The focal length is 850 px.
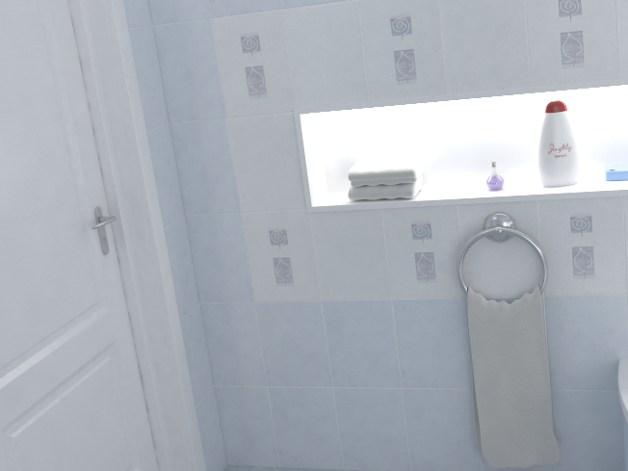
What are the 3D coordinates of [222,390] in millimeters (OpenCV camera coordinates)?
(-342, 583, 3225)

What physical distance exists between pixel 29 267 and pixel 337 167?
1140 millimetres

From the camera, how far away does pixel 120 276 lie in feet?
9.33

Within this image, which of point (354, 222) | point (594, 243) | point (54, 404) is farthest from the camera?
point (354, 222)

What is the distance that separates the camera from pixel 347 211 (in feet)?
9.43

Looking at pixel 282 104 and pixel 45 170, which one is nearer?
pixel 45 170

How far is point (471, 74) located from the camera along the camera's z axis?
263 cm

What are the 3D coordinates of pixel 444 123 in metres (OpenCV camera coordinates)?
(0.44, -0.38, 2.89)

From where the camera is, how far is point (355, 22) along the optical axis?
2.69 m

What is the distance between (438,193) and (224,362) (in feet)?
3.36

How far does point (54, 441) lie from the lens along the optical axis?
8.12 ft

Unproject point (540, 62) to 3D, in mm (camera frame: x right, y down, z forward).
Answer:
(684, -523, 2558)

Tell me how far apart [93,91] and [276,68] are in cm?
59

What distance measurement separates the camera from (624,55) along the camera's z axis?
2.49 m

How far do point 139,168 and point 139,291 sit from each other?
42 cm

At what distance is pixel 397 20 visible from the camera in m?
2.65

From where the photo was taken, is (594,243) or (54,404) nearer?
(54,404)

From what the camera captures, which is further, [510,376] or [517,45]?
[510,376]

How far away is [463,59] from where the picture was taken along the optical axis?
262 centimetres

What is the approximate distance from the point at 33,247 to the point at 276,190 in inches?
33.8

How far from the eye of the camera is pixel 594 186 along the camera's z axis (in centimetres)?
267

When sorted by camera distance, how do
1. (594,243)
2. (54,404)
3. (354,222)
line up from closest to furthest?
(54,404) → (594,243) → (354,222)

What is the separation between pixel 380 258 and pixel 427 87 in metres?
0.60
